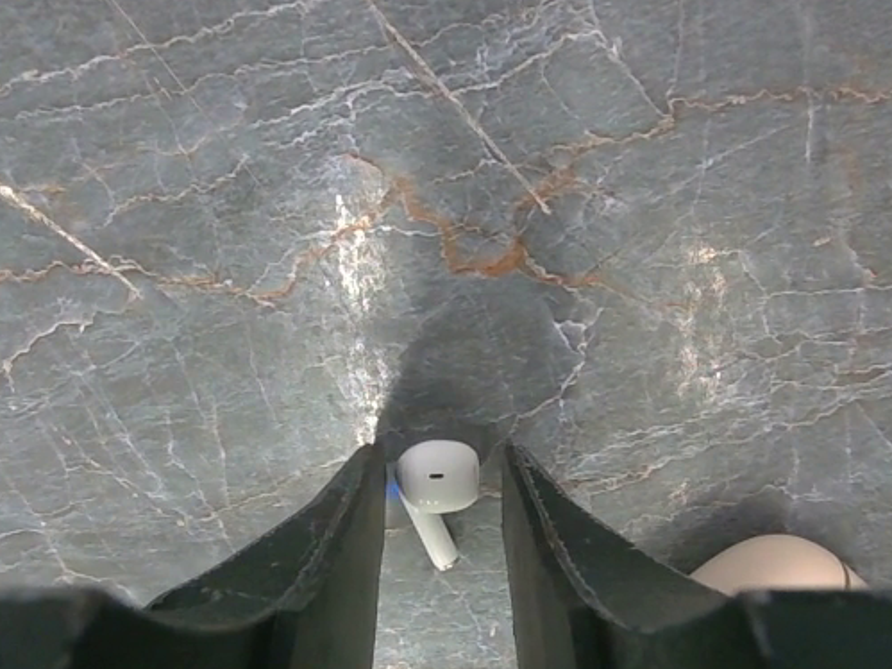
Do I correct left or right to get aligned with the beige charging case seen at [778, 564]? right
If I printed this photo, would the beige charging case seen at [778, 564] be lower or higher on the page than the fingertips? lower
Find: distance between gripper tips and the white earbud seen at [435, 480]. about 0.2 in
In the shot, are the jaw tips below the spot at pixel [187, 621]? no
